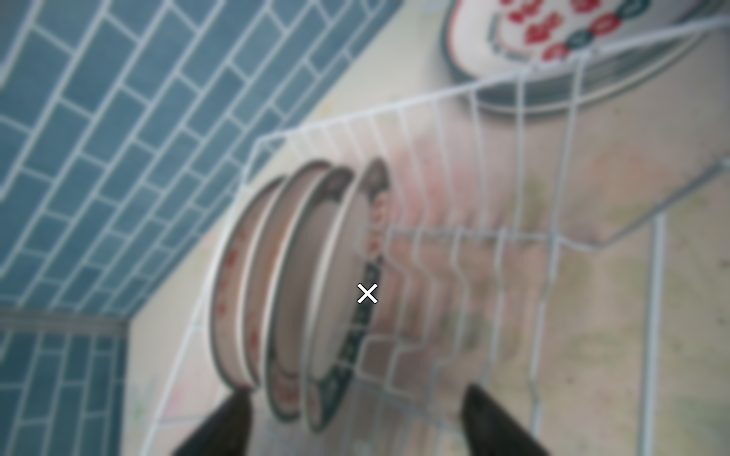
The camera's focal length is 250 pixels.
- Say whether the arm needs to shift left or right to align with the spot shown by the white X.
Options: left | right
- right
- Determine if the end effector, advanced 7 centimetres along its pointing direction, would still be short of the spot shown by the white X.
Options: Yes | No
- Yes
